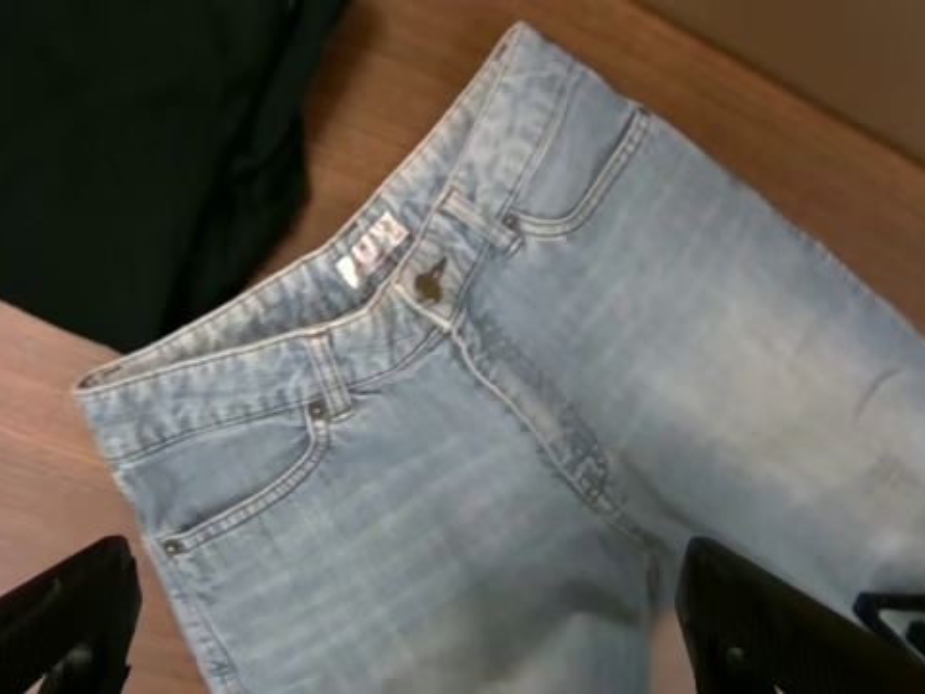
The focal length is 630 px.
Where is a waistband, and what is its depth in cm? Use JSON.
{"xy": [324, 328], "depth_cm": 29.2}
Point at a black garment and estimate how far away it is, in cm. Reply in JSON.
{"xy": [51, 141], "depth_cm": 29.2}
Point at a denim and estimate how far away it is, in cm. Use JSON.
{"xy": [432, 446], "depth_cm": 33.9}
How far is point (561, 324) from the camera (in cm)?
36.4
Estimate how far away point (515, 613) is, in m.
0.37
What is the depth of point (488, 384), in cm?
34.1
